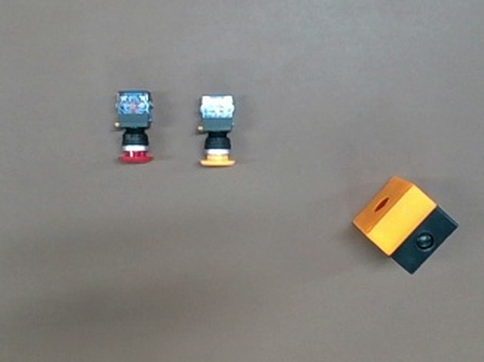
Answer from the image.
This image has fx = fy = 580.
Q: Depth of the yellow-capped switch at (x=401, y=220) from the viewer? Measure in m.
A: Roughly 0.586 meters.
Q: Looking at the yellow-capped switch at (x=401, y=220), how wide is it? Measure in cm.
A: Roughly 8.3 centimeters.
